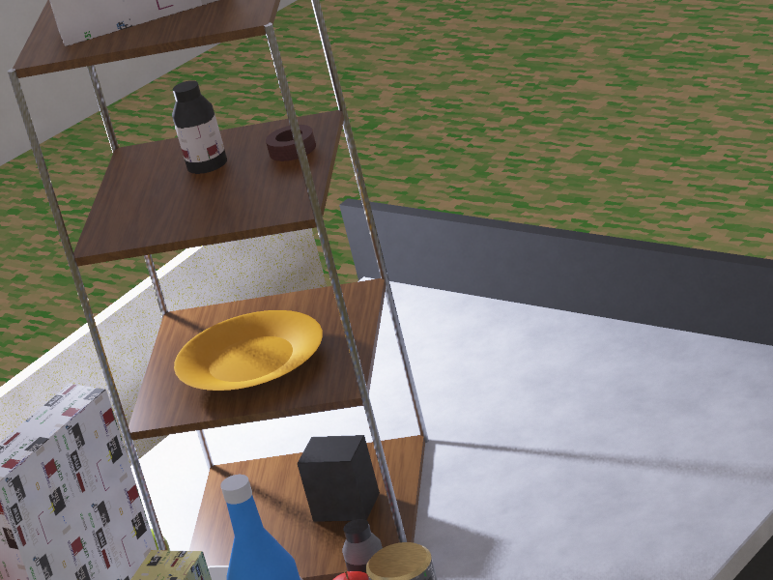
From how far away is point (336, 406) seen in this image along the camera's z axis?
109.92 inches

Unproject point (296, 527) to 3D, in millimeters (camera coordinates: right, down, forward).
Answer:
(-111, 290, 3011)

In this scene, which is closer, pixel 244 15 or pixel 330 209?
pixel 244 15

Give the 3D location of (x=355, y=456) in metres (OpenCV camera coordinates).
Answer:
(-0.038, 0.201, 2.963)

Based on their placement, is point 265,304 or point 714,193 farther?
point 714,193

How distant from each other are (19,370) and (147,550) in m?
2.478

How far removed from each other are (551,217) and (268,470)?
2.342 m

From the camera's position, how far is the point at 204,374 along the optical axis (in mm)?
2897

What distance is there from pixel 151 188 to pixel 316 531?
0.475 m

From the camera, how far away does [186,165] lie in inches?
112.59

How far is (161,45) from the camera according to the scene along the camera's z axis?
259.2 centimetres

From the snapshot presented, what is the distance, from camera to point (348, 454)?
2.963 metres

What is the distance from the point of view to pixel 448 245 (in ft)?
11.265

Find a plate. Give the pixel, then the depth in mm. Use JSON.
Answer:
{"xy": [247, 350], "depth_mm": 2934}

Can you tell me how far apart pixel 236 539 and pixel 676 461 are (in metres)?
0.638

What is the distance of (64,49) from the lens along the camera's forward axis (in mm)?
2639

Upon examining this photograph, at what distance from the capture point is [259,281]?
3550mm
